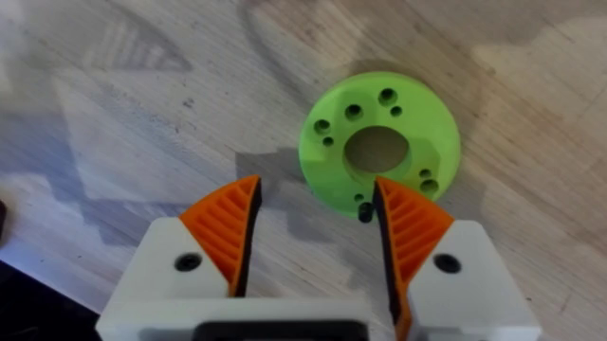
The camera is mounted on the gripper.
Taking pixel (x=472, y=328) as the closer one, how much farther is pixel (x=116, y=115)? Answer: 5.1 in.
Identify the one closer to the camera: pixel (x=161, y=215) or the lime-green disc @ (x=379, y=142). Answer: The lime-green disc @ (x=379, y=142).
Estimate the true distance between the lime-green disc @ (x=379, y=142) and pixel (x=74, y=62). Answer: 7.8 in.
